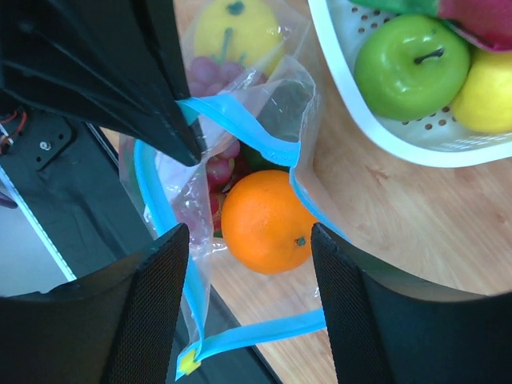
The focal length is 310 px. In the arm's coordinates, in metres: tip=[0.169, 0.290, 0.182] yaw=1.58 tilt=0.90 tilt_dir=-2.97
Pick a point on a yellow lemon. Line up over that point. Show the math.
Yellow lemon: pixel (482, 106)
Going straight down, the gripper lands at: (266, 224)
Error right in the picture ≈ 0.150 m
Error up in the picture ≈ 0.083 m
Picture right, in the arm's axes = (cos(yaw), sin(yaw)) = (cos(1.58), sin(1.58)) = (-0.009, 1.000)
Picture up, in the arm's axes = (-sin(yaw), cos(yaw)) = (-1.000, -0.009)
Move = error right × picture right + error up × picture up = 0.150 × (-0.009, 1.000) + 0.083 × (-1.000, -0.009) = (-0.084, 0.149) m
Target = tip + move = (0.169, 0.290) + (-0.084, 0.149) = (0.085, 0.439) m
Length of the move = √((-0.084)² + 0.149²) = 0.171 m
Lined up before the move (within 0.02 m)? 0.171 ≥ 0.02, so no
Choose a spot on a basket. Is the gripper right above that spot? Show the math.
Basket: pixel (434, 140)
Going straight down, the gripper lands at: (266, 224)
Error right in the picture ≈ 0.136 m
Error up in the picture ≈ 0.068 m
Picture right, in the arm's axes = (cos(yaw), sin(yaw)) = (cos(1.58), sin(1.58)) = (-0.009, 1.000)
Picture up, in the arm's axes = (-sin(yaw), cos(yaw)) = (-1.000, -0.009)
Move = error right × picture right + error up × picture up = 0.136 × (-0.009, 1.000) + 0.068 × (-1.000, -0.009) = (-0.069, 0.135) m
Target = tip + move = (0.169, 0.290) + (-0.069, 0.135) = (0.100, 0.425) m
Length of the move = √((-0.069)² + 0.135²) = 0.152 m
Lined up (within 0.02 m)? 0.152 ≥ 0.02, so no
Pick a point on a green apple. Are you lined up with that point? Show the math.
Green apple: pixel (411, 68)
Going straight down, the gripper lands at: (266, 224)
Error right in the picture ≈ 0.100 m
Error up in the picture ≈ 0.110 m
Picture right, in the arm's axes = (cos(yaw), sin(yaw)) = (cos(1.58), sin(1.58)) = (-0.009, 1.000)
Picture up, in the arm's axes = (-sin(yaw), cos(yaw)) = (-1.000, -0.009)
Move = error right × picture right + error up × picture up = 0.100 × (-0.009, 1.000) + 0.110 × (-1.000, -0.009) = (-0.111, 0.099) m
Target = tip + move = (0.169, 0.290) + (-0.111, 0.099) = (0.058, 0.389) m
Length of the move = √((-0.111)² + 0.099²) = 0.149 m
Lined up (within 0.02 m)? 0.149 ≥ 0.02, so no
